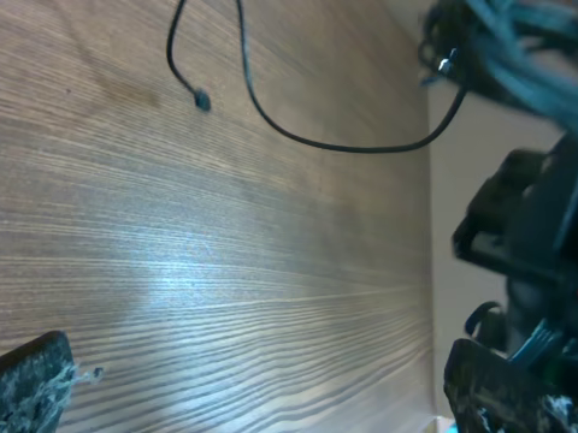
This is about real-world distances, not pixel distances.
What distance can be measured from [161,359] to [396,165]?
1.800ft

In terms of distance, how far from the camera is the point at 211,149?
0.344 metres

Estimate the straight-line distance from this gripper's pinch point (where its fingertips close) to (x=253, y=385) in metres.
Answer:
0.308

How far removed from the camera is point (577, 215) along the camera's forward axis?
0.518 feet

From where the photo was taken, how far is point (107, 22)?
10.57 inches

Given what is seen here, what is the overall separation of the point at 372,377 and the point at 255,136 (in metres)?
0.405

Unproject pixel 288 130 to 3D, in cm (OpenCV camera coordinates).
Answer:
(-0.1, -9.7, 44.4)

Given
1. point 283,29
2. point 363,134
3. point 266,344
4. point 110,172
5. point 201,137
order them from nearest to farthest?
1. point 110,172
2. point 201,137
3. point 266,344
4. point 283,29
5. point 363,134

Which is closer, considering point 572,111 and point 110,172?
point 572,111

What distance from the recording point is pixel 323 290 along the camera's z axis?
0.487m

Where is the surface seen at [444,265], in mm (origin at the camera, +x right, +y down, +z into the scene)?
(329, 104, 849)

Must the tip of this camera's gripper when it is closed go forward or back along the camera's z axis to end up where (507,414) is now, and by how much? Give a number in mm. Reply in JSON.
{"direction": "back", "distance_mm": 18}

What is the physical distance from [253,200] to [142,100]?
14.4cm

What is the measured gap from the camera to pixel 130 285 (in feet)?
0.893

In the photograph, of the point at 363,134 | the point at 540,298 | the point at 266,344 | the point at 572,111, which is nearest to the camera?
the point at 572,111

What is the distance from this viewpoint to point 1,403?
67mm

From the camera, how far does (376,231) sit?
0.627 m

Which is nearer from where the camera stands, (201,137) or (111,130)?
(111,130)

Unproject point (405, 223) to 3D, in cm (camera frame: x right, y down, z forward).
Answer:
(21.2, 1.2, 73.1)

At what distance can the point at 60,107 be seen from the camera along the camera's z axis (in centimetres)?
23.9

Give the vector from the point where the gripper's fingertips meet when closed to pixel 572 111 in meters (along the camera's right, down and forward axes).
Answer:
(0.105, -0.070, 0.045)

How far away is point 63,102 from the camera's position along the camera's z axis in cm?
24.0

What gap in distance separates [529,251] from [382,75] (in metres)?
0.573

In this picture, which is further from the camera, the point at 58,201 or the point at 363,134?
the point at 363,134

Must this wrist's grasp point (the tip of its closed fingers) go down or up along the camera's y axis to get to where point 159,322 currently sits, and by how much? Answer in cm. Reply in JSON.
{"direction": "down", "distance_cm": 4.7}

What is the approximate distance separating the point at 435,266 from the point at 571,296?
0.713 metres

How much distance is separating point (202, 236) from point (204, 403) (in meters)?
0.140
